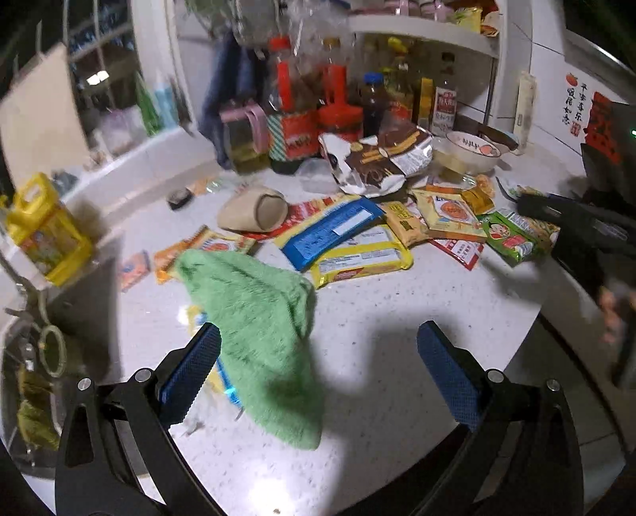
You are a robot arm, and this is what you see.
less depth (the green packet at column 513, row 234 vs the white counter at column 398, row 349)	The white counter
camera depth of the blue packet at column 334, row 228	28.7 cm
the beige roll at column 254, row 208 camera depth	28.6 cm
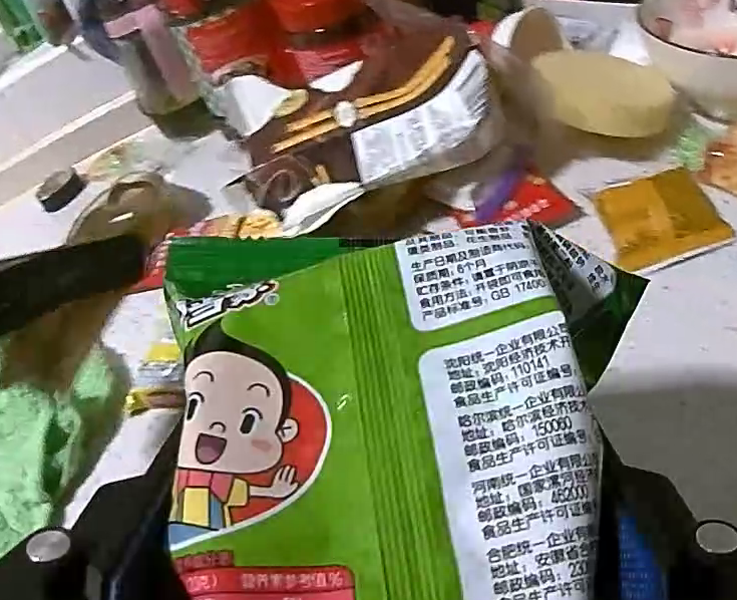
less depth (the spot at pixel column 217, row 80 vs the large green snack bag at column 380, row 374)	The large green snack bag at column 380, row 374
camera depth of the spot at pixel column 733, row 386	23.0 cm
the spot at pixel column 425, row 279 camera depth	10.5 cm
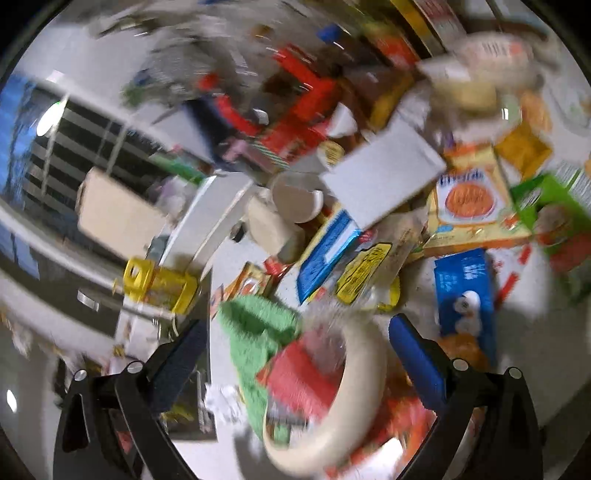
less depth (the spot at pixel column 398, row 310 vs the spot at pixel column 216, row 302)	The spot at pixel column 398, row 310
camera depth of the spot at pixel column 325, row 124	27.8 cm
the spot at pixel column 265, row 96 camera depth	28.7 cm
